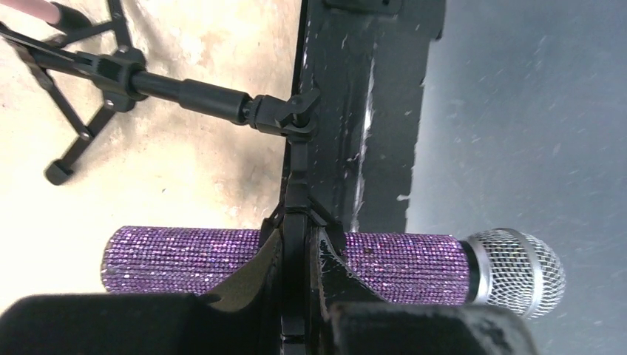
[request] how far is the surface at (372, 131) from the purple glitter microphone @ (185, 259) in real life
In centimeters, please.
[reply] 19.6
[request] how far is the black base rail @ (369, 111) from the small black tripod mic stand @ (191, 92) in real life
In centimeters, please.
[reply] 15.6
[request] how far is the surface at (200, 241) from the surface at (34, 282) in real life
In centimeters, please.
[reply] 22.2
[request] how far is the surface at (415, 262) from the surface at (176, 29) in real life
In centimeters, please.
[reply] 25.8
[request] how far is the surface at (17, 184) from the surface at (239, 95) in real life
In centimeters, please.
[reply] 21.9
